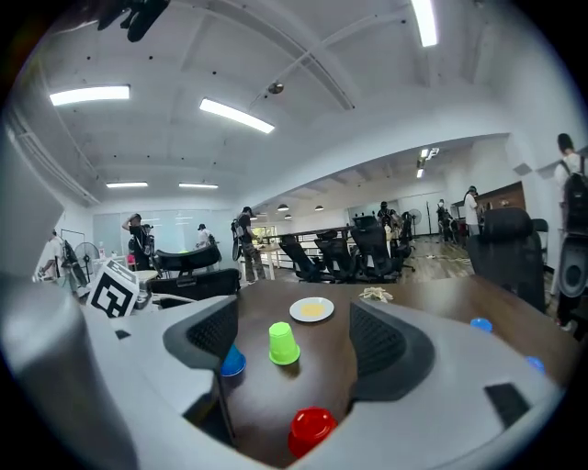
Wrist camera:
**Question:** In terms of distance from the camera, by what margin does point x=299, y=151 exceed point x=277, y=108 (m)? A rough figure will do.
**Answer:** Depth difference is 0.9m.

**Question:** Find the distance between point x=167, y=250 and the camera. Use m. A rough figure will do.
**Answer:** I'd estimate 3.7m.

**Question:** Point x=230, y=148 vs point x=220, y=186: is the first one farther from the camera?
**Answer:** no

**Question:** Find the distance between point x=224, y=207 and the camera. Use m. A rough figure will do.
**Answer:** I'd say 5.2m.

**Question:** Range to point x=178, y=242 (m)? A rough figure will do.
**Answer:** 3.9m.

